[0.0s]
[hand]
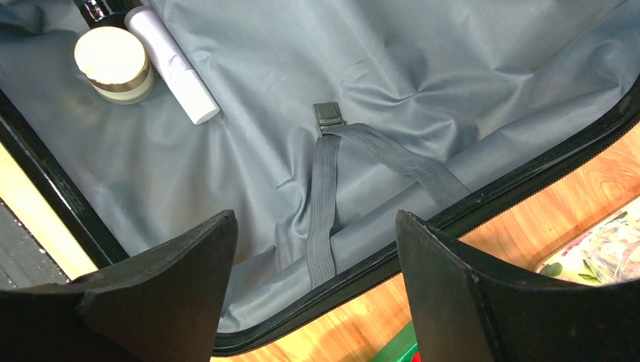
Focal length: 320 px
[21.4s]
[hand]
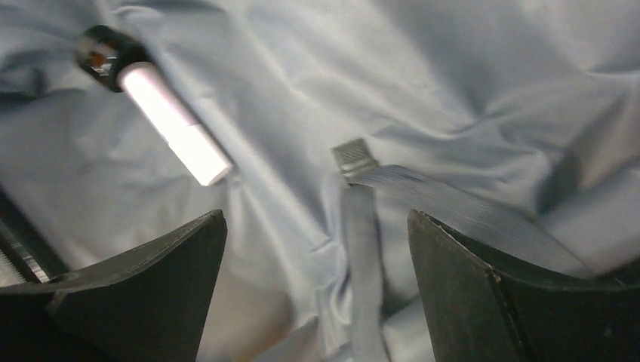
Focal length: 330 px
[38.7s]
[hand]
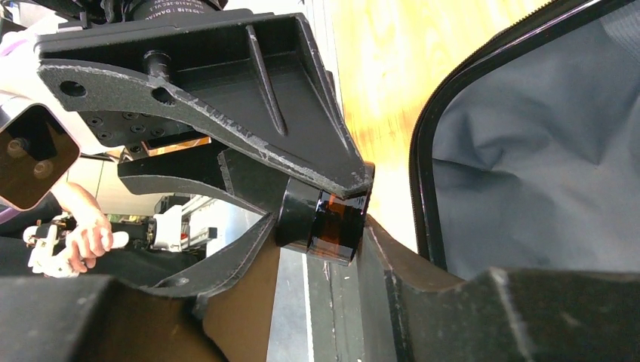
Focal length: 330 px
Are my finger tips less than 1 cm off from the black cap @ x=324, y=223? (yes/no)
No.
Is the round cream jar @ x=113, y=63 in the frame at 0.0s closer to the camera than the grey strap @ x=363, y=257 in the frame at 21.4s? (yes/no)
No.
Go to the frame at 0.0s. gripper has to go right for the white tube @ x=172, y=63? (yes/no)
No.
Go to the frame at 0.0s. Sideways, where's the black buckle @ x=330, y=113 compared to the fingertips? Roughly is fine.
2 cm right.
